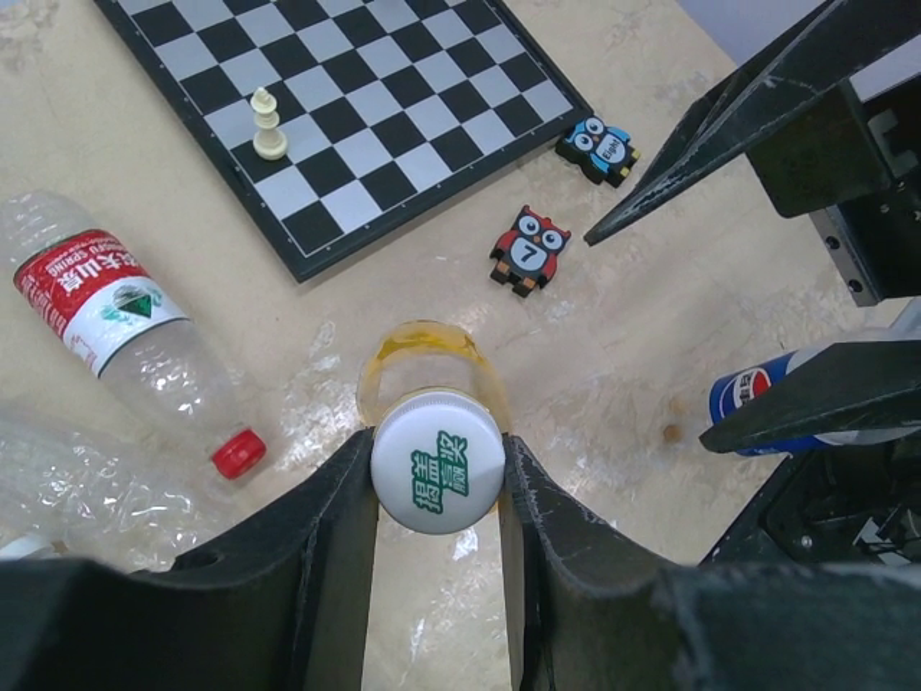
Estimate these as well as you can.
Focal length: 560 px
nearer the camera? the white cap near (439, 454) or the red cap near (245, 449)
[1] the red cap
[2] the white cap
2
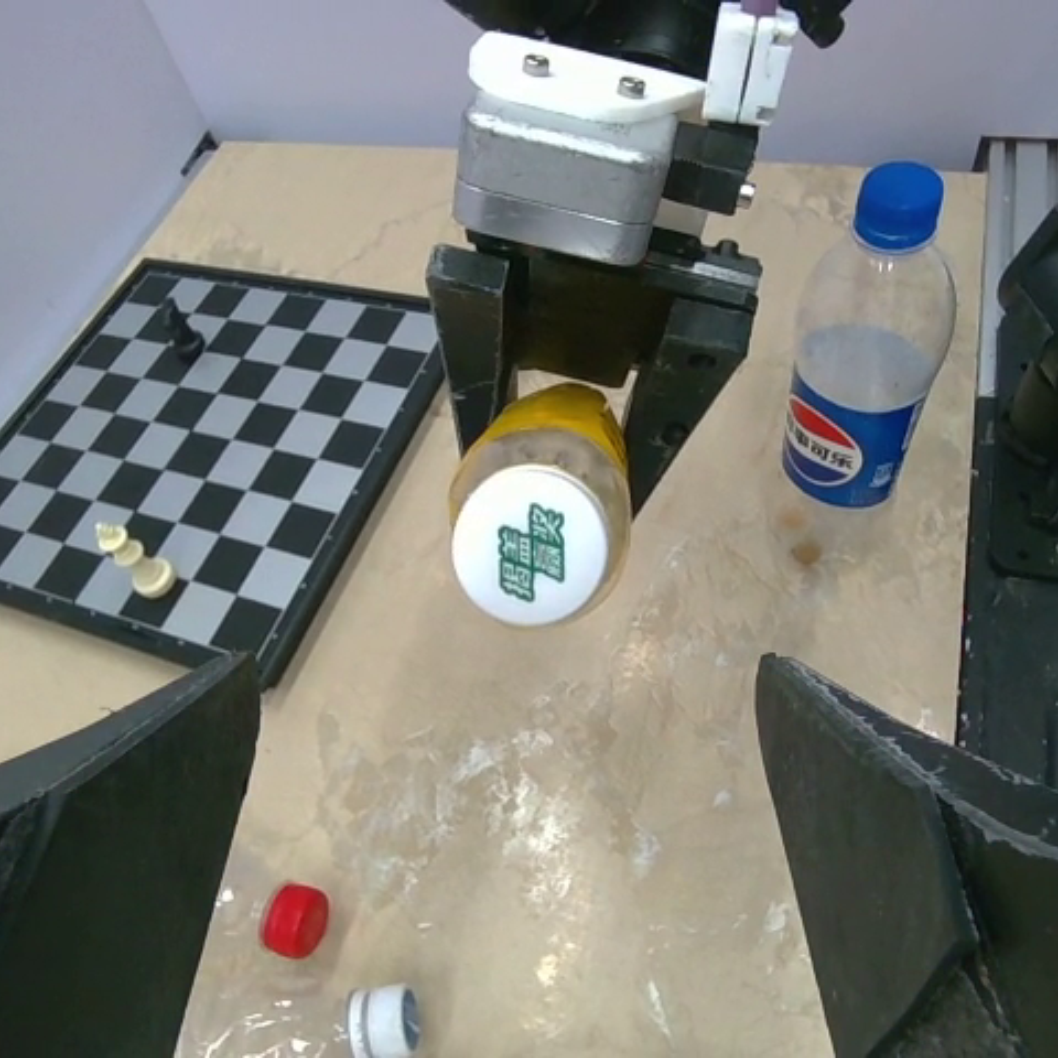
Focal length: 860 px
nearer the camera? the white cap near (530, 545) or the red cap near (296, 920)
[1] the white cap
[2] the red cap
1
